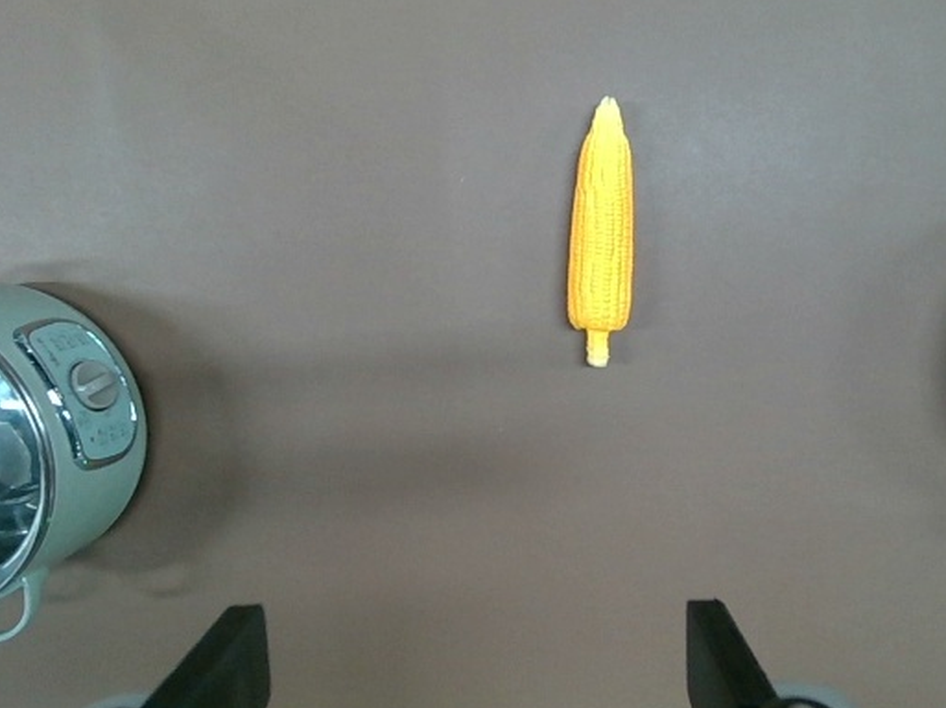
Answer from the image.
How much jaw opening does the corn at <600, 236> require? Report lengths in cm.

5.1 cm.

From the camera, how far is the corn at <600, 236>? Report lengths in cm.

54.4 cm.

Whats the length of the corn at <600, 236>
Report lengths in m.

0.208 m.

